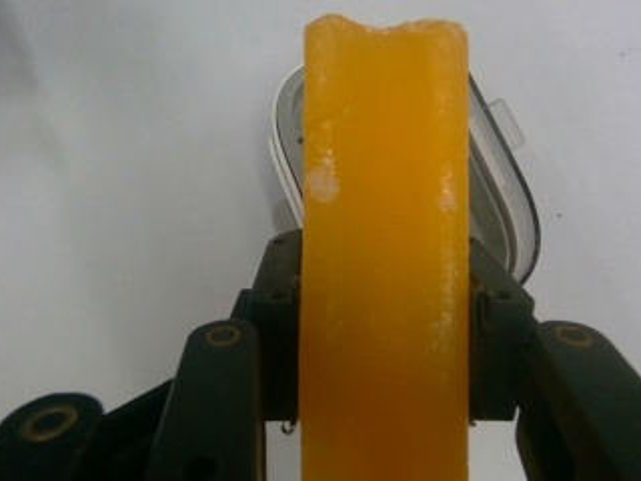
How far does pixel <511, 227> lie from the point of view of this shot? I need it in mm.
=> 165 millimetres.
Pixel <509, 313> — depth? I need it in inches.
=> 2.9 inches.
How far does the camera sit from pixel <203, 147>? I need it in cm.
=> 23.1 centimetres.
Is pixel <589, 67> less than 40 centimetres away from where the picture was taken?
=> Yes.
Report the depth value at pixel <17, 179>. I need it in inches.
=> 9.1 inches.
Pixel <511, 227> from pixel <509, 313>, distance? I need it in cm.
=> 10.1 centimetres.
